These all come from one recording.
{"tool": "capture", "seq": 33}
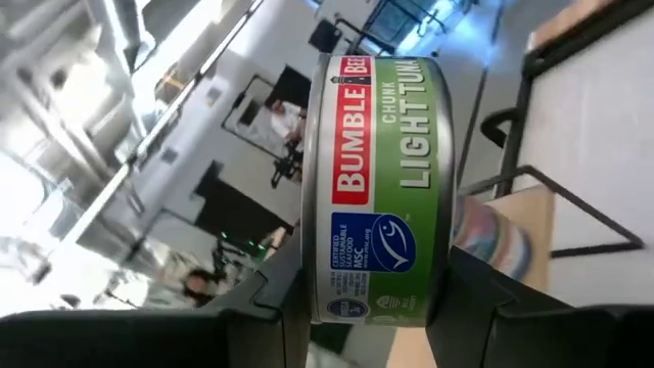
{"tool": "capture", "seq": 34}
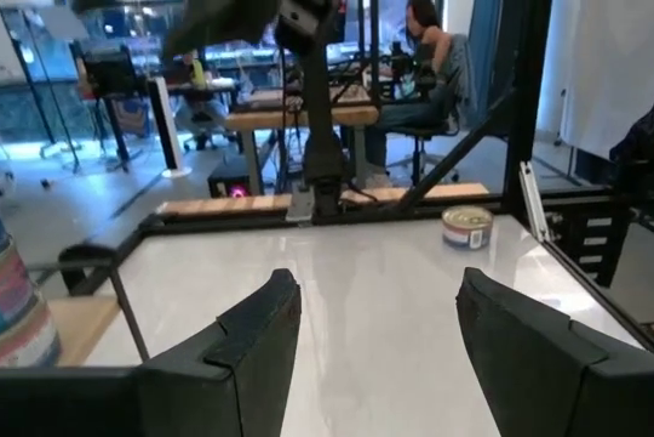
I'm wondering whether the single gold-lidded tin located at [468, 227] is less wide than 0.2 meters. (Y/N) Y
